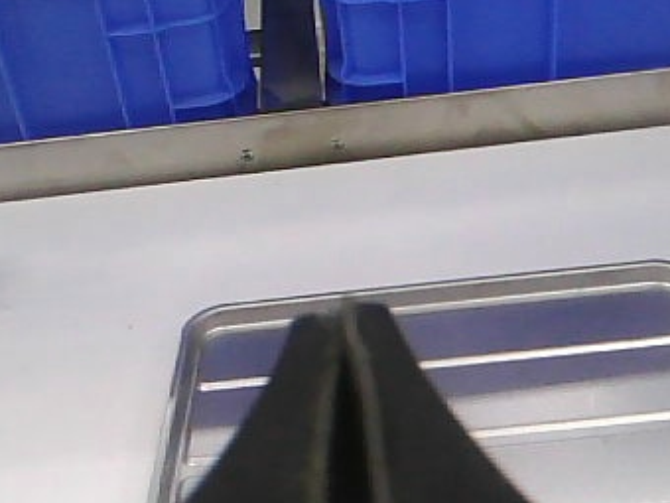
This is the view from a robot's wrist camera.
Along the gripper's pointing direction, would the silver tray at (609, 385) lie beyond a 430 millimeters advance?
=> no
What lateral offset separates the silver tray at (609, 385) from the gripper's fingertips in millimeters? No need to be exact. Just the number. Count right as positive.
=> 110
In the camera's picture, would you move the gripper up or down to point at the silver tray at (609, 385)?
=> down
